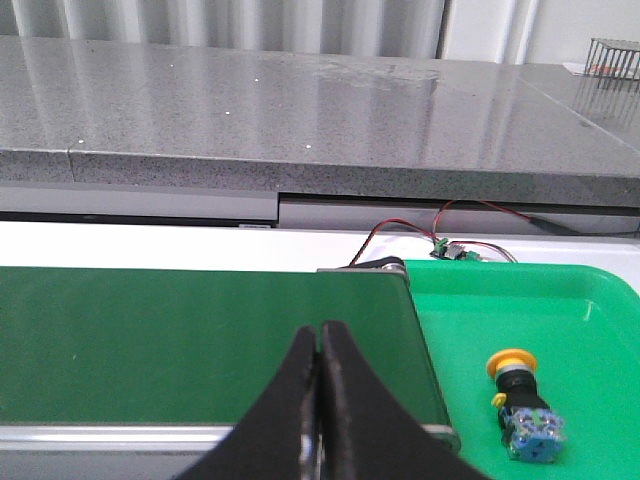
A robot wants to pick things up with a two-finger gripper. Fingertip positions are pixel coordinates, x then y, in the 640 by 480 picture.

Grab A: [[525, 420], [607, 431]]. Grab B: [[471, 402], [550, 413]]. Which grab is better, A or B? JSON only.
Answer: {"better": "B", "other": "finger_hits_object"}

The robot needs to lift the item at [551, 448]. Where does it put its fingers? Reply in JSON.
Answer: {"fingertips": [[459, 414], [566, 419]]}

